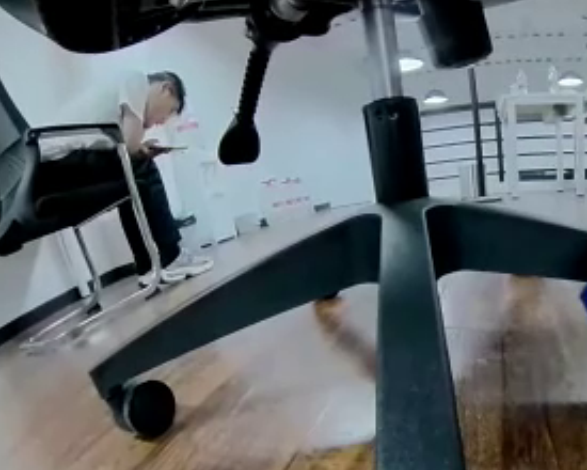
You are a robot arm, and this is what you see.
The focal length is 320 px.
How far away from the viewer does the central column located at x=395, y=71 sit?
28 cm or so.

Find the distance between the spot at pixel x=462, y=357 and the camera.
Around 29 cm.

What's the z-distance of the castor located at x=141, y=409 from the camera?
Depth: 32 cm.

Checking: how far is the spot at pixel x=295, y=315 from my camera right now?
It's about 57 cm away.

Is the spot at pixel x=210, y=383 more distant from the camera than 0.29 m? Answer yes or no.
Yes

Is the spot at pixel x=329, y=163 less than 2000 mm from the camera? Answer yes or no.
No

